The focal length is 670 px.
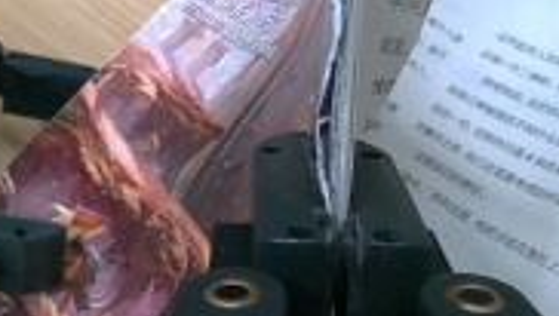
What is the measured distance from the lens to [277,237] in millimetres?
81

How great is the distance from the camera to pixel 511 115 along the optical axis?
190mm

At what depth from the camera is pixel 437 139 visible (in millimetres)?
193

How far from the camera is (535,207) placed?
0.173m

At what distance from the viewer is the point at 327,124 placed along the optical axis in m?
0.091

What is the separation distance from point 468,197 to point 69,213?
112 mm

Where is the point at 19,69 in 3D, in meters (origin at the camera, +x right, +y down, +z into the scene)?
(-0.089, -0.031, 0.227)

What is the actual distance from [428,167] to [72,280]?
105mm

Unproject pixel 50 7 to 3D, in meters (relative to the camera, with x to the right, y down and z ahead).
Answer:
(-0.100, -0.066, 0.289)

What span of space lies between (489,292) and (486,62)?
0.460 ft

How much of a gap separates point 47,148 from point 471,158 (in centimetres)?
12.6

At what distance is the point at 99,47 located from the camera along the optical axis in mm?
264

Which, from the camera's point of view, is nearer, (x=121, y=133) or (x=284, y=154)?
(x=284, y=154)

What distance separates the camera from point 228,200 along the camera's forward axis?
17.5 centimetres

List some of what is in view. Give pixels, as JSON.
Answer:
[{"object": "cover", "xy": [195, 108]}]

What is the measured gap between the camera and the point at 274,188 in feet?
0.309
